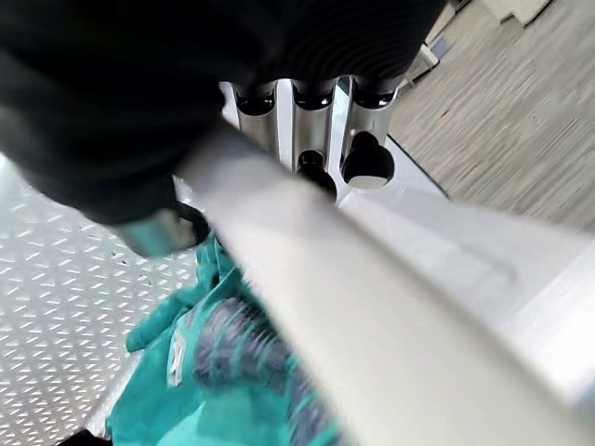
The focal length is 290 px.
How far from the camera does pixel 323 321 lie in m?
0.060

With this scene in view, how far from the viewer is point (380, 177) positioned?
113mm

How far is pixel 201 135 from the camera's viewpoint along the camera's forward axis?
0.070 m

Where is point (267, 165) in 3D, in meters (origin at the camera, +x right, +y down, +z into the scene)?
(-0.004, -0.019, 0.078)

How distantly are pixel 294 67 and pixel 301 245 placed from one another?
41mm

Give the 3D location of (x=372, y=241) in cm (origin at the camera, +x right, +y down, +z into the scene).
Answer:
(2.1, 0.1, 6.9)

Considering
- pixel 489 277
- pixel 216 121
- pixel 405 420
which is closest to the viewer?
pixel 405 420

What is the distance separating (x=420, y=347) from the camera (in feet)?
0.181

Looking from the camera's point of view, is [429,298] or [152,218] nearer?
[429,298]

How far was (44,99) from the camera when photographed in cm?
4.6

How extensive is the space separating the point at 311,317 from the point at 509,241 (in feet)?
0.635

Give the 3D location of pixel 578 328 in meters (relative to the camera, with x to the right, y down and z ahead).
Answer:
(0.140, 0.044, 0.138)

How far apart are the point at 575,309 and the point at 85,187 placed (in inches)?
8.20

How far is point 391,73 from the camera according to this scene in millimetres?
80

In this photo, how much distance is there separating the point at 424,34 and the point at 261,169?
5.1cm

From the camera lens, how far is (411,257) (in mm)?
219

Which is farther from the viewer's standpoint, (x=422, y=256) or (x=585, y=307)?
(x=422, y=256)

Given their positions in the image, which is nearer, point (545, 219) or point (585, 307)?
point (585, 307)

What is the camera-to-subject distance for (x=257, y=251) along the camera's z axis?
6.9cm

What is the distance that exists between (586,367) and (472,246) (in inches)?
3.64

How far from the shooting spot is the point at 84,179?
2.39 inches

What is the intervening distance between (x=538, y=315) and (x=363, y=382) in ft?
0.502

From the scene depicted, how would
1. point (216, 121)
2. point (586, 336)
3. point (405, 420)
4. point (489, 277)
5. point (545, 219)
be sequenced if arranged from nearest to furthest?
point (405, 420) → point (216, 121) → point (586, 336) → point (489, 277) → point (545, 219)
